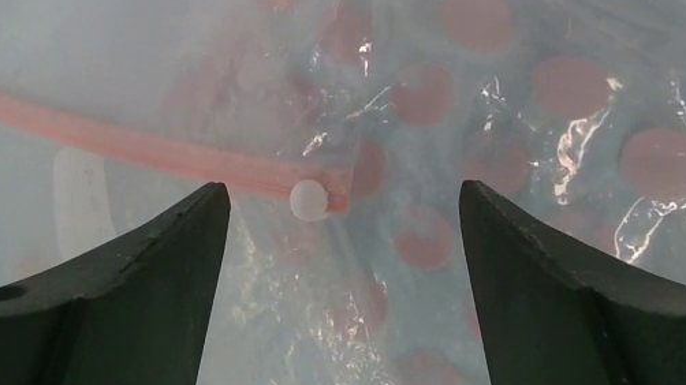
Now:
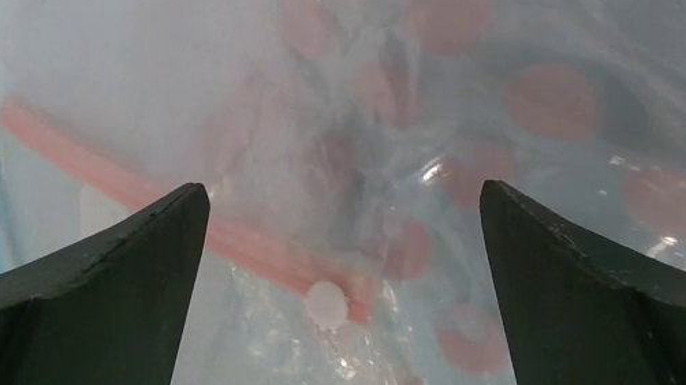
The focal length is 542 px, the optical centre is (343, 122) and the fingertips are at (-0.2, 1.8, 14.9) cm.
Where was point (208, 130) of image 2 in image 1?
[187, 80]
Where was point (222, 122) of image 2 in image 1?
[201, 71]
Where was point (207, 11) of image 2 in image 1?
out of view
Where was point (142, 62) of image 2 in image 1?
[125, 29]
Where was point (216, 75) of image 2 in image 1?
[196, 32]
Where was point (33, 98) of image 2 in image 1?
[9, 79]
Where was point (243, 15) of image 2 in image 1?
out of view
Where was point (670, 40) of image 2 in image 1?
out of view
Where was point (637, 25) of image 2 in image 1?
out of view
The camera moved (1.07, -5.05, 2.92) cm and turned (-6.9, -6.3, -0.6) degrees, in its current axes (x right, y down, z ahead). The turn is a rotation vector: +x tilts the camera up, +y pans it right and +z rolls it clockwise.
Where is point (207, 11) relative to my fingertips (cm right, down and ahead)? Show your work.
In image 1: out of view, so can't triangulate
Depth ~ 22.1 cm
Right of the camera = (x - centre x) * depth / focal length = (207 - 343) * 22.1 / 542 = -5.5 cm
Down from the camera = (y - centre y) * depth / focal length = (11 - 122) * 22.1 / 542 = -4.5 cm
Offset = (right, down, depth) - fingertips = (-5.5, -4.5, 22.1) - (-0.2, 1.8, 14.9) = (-5.3, -6.3, 7.2) cm
If I closed now, would that point be between the fingertips? no
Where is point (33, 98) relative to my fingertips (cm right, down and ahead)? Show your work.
In image 1: (9, 79)
Lens distortion: small
Corrected for the turn = (9, 79) rotated by (6.9, 6.3, 0.6) degrees = (82, 14)
Shift in y = 14 - 98 = -84 px
Pixels from centre = 14 - 122 = -108 px
Depth = (focal length * move down - pixels from centre * move ahead) / shift = (542 * (-5.05) - (-108) * 2.92) / (-84) = (-2737.1 - (-315.36)) / (-84) = -2421.74 / (-84) = 28.8 cm
Right of the camera = (x - centre x) * depth / focal length = (33 - 343) * 28.8 / 542 = -16.5 cm
Down from the camera = (y - centre y) * depth / focal length = (98 - 122) * 28.8 / 542 = -1.3 cm
Offset = (right, down, depth) - fingertips = (-16.5, -1.3, 28.8) - (-0.2, 1.8, 14.9) = (-16.3, -3.1, 13.9) cm
If I closed now, would that point be between the fingertips? no
